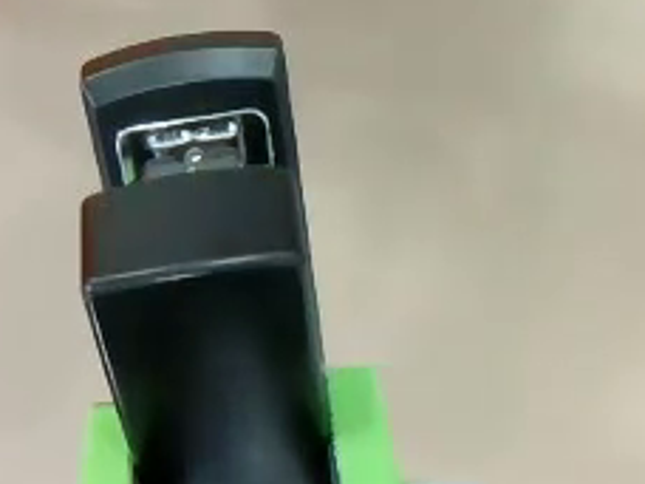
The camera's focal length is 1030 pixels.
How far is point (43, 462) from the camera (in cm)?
64.3
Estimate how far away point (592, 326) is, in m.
0.54
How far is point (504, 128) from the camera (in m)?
0.53
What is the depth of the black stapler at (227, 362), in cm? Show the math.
Real size ≈ 2.6 cm
Edge pixels: (108, 378), (322, 350)
Size in pixels = sqrt((322 - 108)^2 + (378 - 350)^2) = 216 px
Distance = focal length * real size / size in pixels = 1030 * 2.6 / 216 = 12.4 cm
